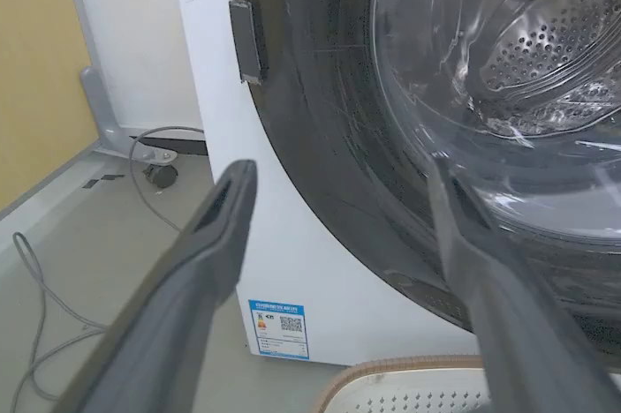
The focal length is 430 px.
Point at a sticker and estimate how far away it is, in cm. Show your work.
Position in the image: (279, 328)
Endpoints: (252, 326), (307, 333)
Apparent span = sqrt((307 - 252)**2 + (333 - 326)**2) = 55 px
Actual span ~ 7.1 cm
Depth = focal length * actual span / apparent span = 430 * 7.1 / 55 = 55.5 cm
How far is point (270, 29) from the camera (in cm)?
31.3
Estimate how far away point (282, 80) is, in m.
0.331
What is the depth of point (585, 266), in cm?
38.6
